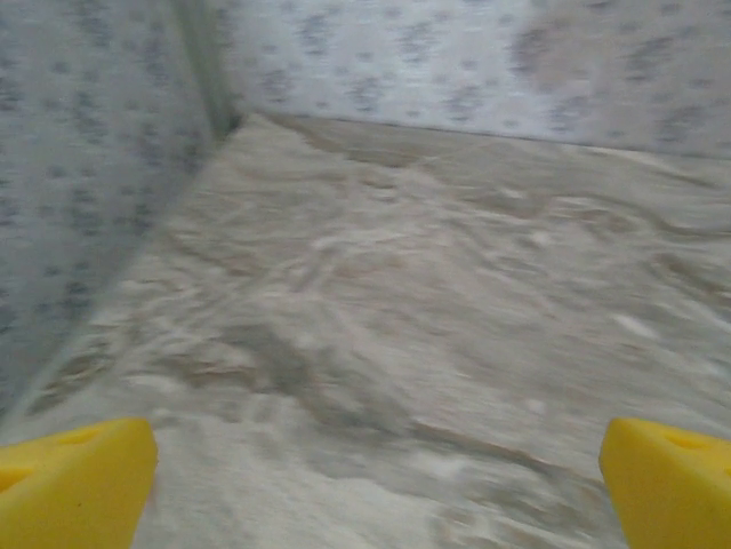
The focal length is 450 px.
As far as I can tell, the surface at column 74, row 44 is 37.9 cm from the camera.
Out of the surface at column 527, row 506 and the surface at column 705, row 65, closest to the camera is the surface at column 527, row 506.
The depth of the surface at column 561, row 396 is 31.9 cm.
The surface at column 404, row 196 is at a depth of 46.7 cm.
